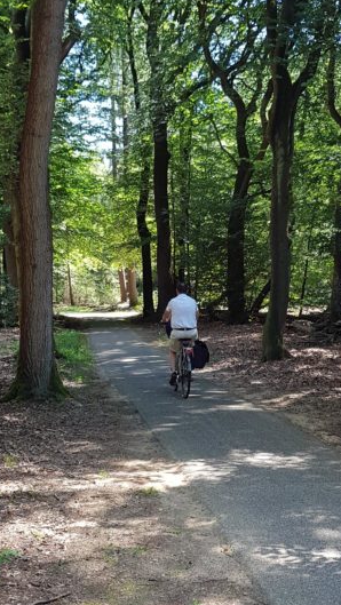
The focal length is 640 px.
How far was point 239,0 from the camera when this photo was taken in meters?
16.8

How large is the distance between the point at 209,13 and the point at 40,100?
38.5 ft

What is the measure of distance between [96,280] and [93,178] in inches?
1140

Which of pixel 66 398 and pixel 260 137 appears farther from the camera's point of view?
pixel 260 137

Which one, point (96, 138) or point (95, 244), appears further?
point (95, 244)

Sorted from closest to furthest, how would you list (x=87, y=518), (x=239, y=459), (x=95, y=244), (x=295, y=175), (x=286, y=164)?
1. (x=87, y=518)
2. (x=239, y=459)
3. (x=286, y=164)
4. (x=295, y=175)
5. (x=95, y=244)

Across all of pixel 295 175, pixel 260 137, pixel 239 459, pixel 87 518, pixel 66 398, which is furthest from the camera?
pixel 260 137

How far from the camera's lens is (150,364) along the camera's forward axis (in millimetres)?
16109

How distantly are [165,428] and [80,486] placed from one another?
110 inches

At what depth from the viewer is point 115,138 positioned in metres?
27.3

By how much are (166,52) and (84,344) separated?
923 cm

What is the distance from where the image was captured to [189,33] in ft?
63.0

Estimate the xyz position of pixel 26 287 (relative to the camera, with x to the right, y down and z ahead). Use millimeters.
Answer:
(-2311, -207, 10453)

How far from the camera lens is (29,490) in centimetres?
626

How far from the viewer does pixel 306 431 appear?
8.85m

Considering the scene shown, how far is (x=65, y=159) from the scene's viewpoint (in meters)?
26.1

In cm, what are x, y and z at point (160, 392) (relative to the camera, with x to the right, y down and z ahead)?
(-18, 174, 1198)

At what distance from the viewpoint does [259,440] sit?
8271 millimetres

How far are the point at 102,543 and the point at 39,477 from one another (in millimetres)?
1967

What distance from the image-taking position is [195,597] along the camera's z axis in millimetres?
4025

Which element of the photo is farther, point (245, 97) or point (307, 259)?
point (245, 97)

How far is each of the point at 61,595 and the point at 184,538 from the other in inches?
51.4

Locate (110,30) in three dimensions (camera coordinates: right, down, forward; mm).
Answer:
(-1334, -6055, 15212)
